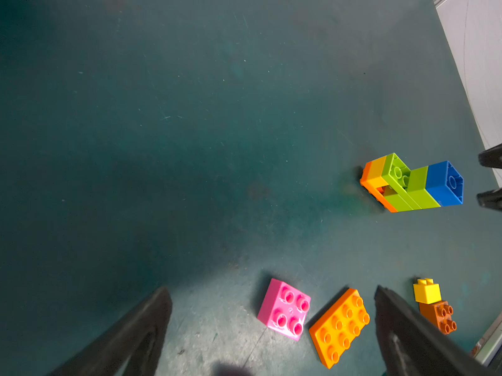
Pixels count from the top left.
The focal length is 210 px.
Taking the gripper as zero, is the long orange brick at (339, 326)'s sideways error toward the camera's right or left? Answer in JSON.
=> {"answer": "right"}
As seen from the camera, a string stretched from the long orange brick at (339, 326) to the gripper would run in which direction, left or right? Answer in JSON.
=> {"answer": "left"}
